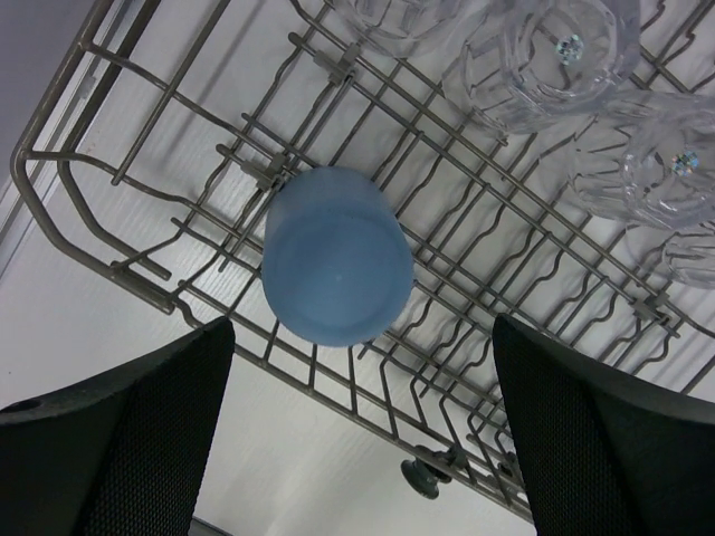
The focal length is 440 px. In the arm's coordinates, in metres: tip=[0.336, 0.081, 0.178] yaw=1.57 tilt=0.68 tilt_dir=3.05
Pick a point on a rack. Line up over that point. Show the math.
Rack: at (497, 240)
Going straight down, the gripper lands at: (355, 303)
Offset right in the image ≈ 0.110 m
Offset up in the image ≈ 0.005 m
Image right, in the arm's axes = (cos(yaw), sin(yaw)) = (cos(1.57), sin(1.57)) = (0.001, 1.000)
Image up, in the arm's axes = (-sin(yaw), cos(yaw)) = (-1.000, 0.001)
Move = offset right × image right + offset up × image up = 0.110 × (0.001, 1.000) + 0.005 × (-1.000, 0.001) = (-0.005, 0.110) m
Goal = tip + move = (0.336, 0.081) + (-0.005, 0.110) = (0.331, 0.191) m
Length of the move = √((-0.005)² + 0.110²) = 0.110 m
Already lined up (within 0.02 m)? 0.110 ≥ 0.02, so no
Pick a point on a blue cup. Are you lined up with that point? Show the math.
Blue cup: at (336, 250)
Going straight down, the gripper lands at: (355, 303)
Offset right in the image ≈ -0.007 m
Offset up in the image ≈ 0.022 m
Image right, in the arm's axes = (cos(yaw), sin(yaw)) = (cos(1.57), sin(1.57)) = (0.001, 1.000)
Image up, in the arm's axes = (-sin(yaw), cos(yaw)) = (-1.000, 0.001)
Move = offset right × image right + offset up × image up = -0.007 × (0.001, 1.000) + 0.022 × (-1.000, 0.001) = (-0.022, -0.007) m
Goal = tip + move = (0.336, 0.081) + (-0.022, -0.007) = (0.314, 0.074) m
Length of the move = √((-0.022)² + (-0.007)²) = 0.023 m
Lined up (within 0.02 m)? 0.023 ≥ 0.02, so no
